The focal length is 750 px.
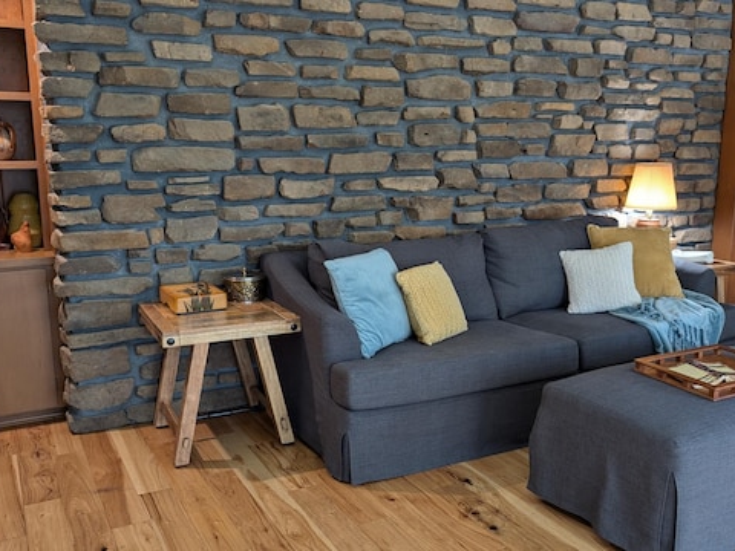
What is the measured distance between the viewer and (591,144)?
4.34 meters

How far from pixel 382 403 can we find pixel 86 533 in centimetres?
107

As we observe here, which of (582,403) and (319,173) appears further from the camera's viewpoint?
(319,173)

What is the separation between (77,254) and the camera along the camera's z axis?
3.16 meters

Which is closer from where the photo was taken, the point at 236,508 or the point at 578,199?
the point at 236,508

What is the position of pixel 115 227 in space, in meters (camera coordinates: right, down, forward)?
(-1.07, -0.21, 3.21)

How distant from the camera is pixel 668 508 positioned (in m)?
2.13

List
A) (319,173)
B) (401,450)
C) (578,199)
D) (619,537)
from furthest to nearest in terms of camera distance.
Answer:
(578,199)
(319,173)
(401,450)
(619,537)

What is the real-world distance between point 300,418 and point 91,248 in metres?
1.13

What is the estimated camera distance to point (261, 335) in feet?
9.64

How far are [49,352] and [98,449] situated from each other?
0.52m

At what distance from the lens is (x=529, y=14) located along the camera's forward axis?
3990 millimetres

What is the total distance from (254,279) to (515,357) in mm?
1177

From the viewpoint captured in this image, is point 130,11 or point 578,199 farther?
point 578,199

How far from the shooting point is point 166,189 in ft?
10.7

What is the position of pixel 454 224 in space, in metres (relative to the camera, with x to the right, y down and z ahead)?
(0.47, -0.28, 3.99)

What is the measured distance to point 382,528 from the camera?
8.09 feet

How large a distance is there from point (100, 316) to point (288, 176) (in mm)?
1037

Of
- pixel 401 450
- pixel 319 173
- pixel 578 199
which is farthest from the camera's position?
pixel 578 199

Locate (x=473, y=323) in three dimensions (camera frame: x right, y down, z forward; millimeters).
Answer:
(491, 222, 3420)

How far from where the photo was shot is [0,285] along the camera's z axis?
10.5 feet

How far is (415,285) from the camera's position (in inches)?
123

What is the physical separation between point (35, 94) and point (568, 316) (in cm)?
265
